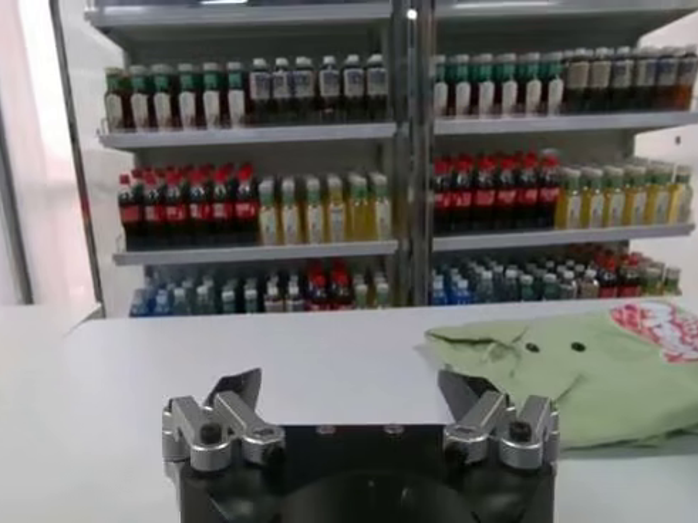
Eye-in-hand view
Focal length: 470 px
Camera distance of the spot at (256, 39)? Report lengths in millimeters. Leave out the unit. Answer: 1618
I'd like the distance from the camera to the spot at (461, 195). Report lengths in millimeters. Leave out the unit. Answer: 1516
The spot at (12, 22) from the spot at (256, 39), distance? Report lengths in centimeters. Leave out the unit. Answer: 114.3
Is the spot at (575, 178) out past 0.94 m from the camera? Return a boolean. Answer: true
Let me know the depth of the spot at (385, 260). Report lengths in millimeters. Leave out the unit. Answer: 1775
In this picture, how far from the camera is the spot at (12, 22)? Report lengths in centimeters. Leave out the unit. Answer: 187.9
